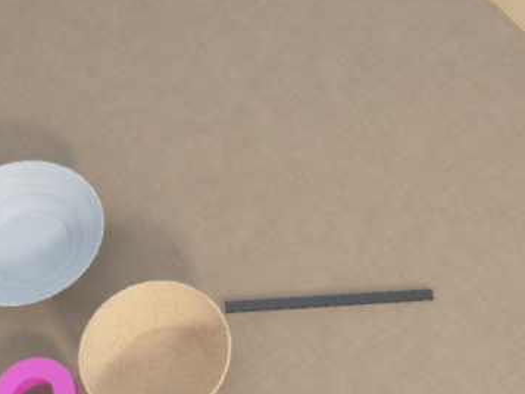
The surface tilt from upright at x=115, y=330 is 30 deg.
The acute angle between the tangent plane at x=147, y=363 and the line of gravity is 90 deg.
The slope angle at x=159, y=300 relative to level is 64 deg.
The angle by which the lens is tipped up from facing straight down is 29 deg.
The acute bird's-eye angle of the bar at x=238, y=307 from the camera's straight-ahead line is 89 deg.
